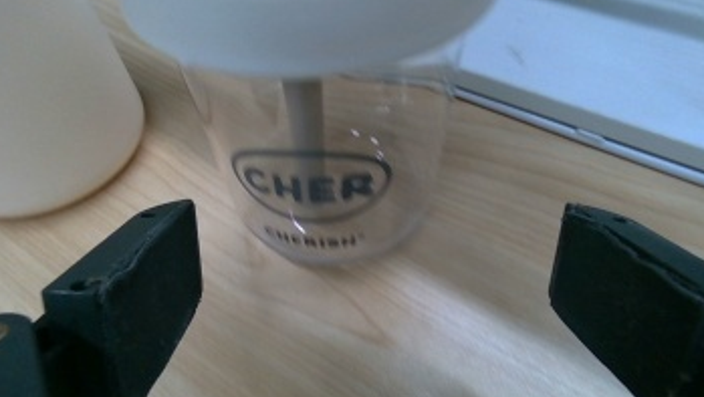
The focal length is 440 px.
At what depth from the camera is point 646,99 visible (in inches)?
6.88

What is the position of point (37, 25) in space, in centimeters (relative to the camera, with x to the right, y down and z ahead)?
(-9.9, -5.5, 13.5)

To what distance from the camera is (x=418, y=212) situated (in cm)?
15.6

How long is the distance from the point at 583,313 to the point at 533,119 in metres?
0.120

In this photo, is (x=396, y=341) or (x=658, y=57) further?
(x=658, y=57)

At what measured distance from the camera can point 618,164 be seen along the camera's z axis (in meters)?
0.177

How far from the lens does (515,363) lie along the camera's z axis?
0.131 metres

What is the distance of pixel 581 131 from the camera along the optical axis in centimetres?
18.0

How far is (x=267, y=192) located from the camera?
0.115 m

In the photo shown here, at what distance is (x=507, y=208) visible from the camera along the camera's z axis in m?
0.166

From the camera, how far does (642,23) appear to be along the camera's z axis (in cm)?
20.7

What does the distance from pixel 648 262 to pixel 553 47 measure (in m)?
0.152

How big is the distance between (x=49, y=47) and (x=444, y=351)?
160 millimetres

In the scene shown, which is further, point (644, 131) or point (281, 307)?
point (644, 131)

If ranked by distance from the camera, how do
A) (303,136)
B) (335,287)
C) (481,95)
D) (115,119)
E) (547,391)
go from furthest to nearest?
(481,95) → (115,119) → (335,287) → (547,391) → (303,136)

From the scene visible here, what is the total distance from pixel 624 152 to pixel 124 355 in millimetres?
185

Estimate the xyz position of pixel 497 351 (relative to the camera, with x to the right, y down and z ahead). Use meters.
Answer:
(0.044, 0.047, 0.134)

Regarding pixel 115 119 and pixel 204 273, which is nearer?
pixel 204 273

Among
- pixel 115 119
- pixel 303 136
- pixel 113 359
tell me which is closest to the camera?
pixel 113 359

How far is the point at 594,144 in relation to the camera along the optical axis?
0.180 meters

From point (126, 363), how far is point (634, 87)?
19.9 cm

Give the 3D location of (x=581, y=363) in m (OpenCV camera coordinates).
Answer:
(0.069, 0.049, 0.131)

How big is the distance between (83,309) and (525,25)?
0.213 meters
